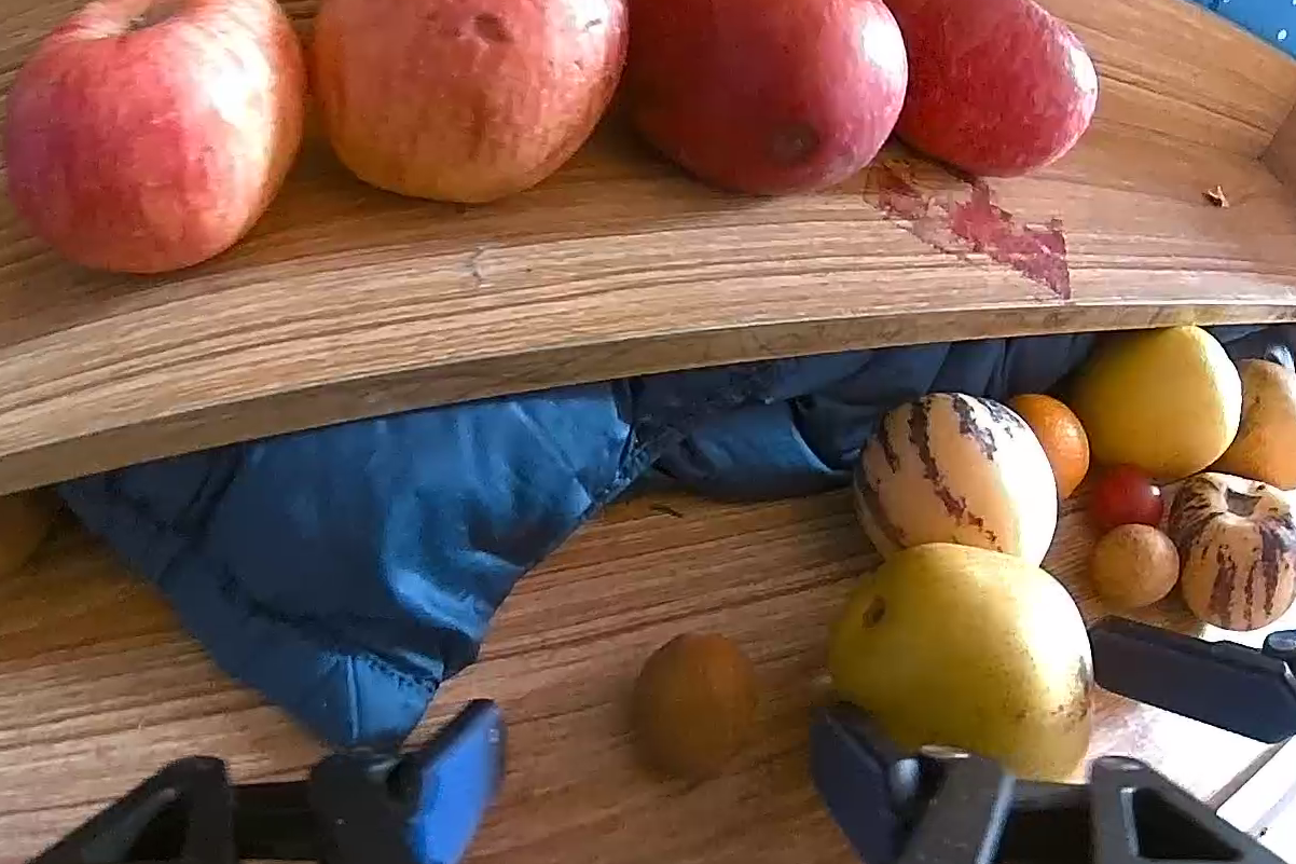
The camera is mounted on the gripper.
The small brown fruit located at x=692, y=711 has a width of 2.6 centimetres.
